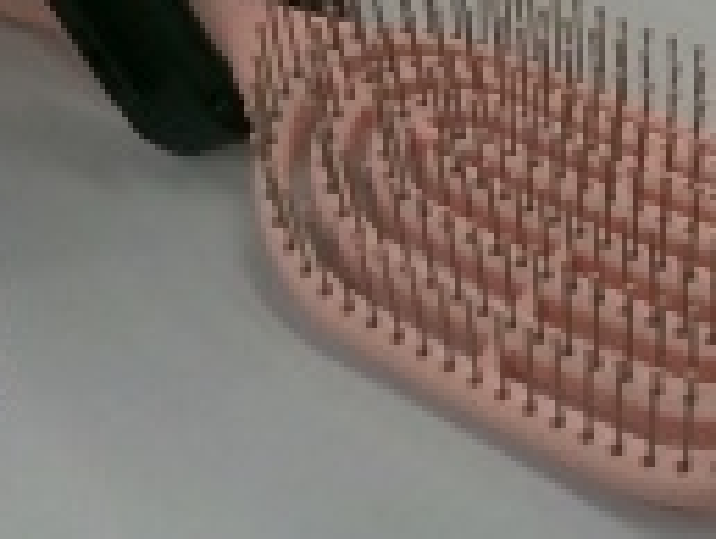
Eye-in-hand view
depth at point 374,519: 17.2 centimeters.
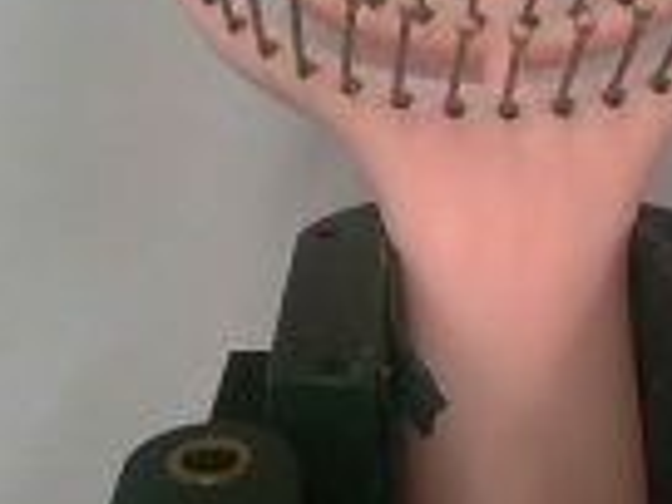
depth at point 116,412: 15.4 centimeters.
